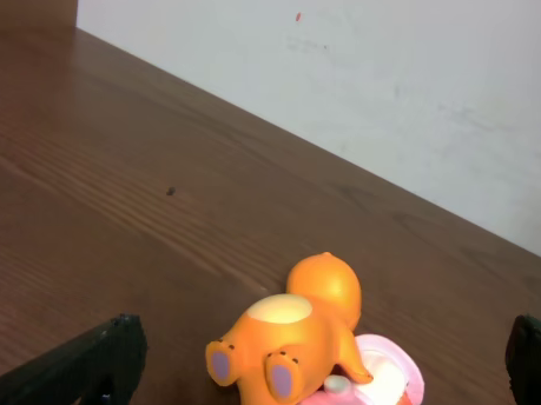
Input: Which would be the incorrect pick if the instruction was 'take the one on the left in this view', the orange toy located at column 276, row 354 or the pink-white toy located at column 394, row 392?
Output: the pink-white toy
Input: Consider two statements: the pink-white toy located at column 394, row 392 is to the right of the orange toy located at column 276, row 354, and the pink-white toy located at column 394, row 392 is to the left of the orange toy located at column 276, row 354. Which statement fails, the first claim or the second claim?
Output: the second claim
